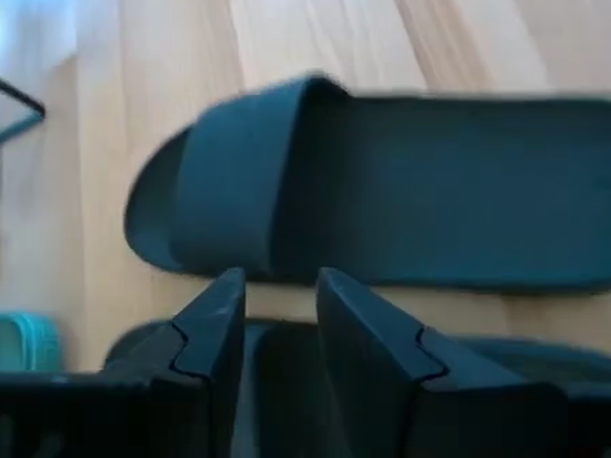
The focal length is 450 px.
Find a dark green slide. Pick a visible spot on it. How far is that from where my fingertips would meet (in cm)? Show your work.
Where the fingertips would meet: at (283, 292), depth ~ 11.0 cm
Dark green slide: at (480, 191), depth ~ 18.0 cm
Forward = object depth - fingertip depth = 18.0 - 11.0 = 7.0 cm
Right of the fingertips ~ 8.7 cm
Down from the fingertips ~ -2.8 cm
Total distance = sqrt(forward**2 + right**2 + down**2) = sqrt(7.0**2 + 8.7**2 + (-2.8)**2) = 11.5 cm
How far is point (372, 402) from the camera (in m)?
0.074
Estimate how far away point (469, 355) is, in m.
0.067
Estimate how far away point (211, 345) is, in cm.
6.8
